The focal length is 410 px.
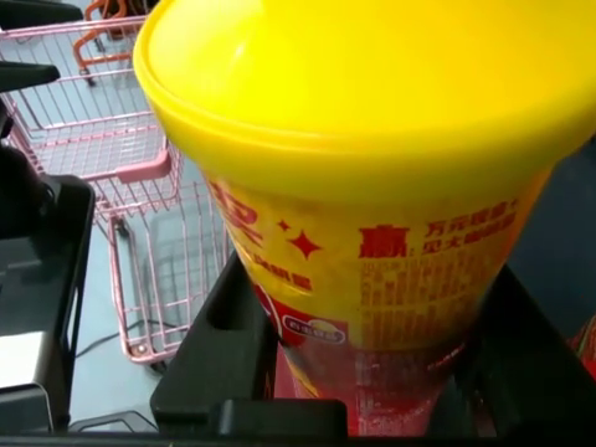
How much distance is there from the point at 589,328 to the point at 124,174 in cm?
64.3

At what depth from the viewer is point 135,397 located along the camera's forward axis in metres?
1.132

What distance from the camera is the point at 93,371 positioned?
1.196 metres

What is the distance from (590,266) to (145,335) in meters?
1.151

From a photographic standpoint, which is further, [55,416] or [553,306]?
[55,416]

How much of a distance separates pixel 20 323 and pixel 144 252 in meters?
1.063

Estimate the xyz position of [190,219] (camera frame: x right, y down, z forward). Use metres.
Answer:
(-0.387, -0.016, 1.502)

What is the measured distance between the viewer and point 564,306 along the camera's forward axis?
10.43 inches

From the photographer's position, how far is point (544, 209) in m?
0.321

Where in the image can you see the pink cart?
[114,112]

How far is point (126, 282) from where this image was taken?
135.4 cm

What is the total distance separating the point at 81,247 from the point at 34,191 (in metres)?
0.076

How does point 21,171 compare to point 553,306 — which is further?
point 21,171

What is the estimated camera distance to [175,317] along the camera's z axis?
4.176 feet

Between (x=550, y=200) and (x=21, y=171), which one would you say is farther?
(x=21, y=171)

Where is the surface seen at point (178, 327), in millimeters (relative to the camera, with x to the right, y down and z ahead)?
(-355, 308, 1239)

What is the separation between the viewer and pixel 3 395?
36.8cm

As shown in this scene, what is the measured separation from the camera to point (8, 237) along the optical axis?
0.458m
